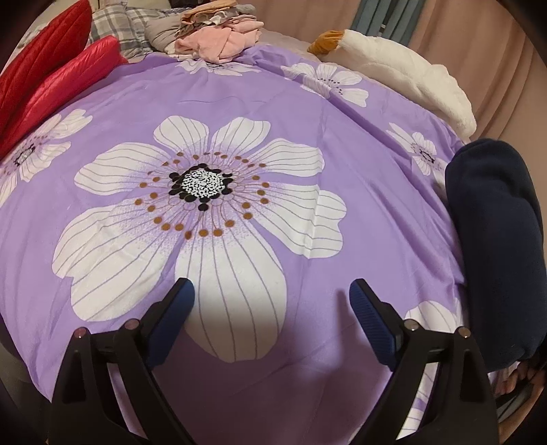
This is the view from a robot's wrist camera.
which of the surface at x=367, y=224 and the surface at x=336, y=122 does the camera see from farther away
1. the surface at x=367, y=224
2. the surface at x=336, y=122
2.

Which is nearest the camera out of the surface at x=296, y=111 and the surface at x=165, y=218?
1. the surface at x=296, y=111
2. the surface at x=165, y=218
2.

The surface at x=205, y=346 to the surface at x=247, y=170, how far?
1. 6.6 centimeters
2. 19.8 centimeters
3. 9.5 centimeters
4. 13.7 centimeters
4.

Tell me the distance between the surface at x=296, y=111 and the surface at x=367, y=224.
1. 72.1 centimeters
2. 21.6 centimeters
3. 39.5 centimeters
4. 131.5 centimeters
2.

